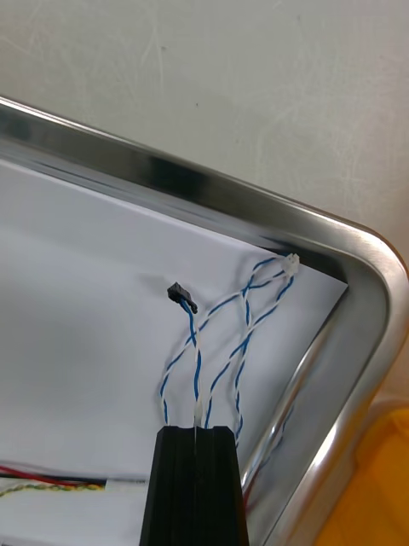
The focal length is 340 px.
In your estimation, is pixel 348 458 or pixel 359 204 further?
pixel 348 458

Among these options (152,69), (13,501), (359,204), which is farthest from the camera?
(13,501)

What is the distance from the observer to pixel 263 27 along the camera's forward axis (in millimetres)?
122

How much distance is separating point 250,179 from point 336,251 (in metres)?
0.045

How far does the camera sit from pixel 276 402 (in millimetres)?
168

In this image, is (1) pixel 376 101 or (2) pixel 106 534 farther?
(2) pixel 106 534

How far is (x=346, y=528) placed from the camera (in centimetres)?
18.3

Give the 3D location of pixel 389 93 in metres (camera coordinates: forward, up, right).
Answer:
(0.131, 0.071, 0.076)

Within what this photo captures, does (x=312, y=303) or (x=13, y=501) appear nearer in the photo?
(x=312, y=303)

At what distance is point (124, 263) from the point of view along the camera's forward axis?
142 millimetres

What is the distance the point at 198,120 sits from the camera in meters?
0.131

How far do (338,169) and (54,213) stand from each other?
0.118 metres

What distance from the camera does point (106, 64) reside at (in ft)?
0.402

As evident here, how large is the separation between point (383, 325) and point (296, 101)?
0.093 m

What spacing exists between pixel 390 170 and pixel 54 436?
0.658 feet

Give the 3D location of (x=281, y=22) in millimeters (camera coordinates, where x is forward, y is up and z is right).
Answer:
(122, 92, 31)

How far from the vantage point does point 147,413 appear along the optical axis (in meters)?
0.167

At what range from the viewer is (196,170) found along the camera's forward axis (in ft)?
0.347

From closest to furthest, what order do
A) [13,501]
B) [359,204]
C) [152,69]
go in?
[152,69] → [359,204] → [13,501]

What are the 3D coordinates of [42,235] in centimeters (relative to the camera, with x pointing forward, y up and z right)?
(13.6, 1.5, -6.3)

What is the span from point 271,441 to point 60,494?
118 millimetres

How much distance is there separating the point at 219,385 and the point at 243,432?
3.3cm

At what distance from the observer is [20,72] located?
0.122m
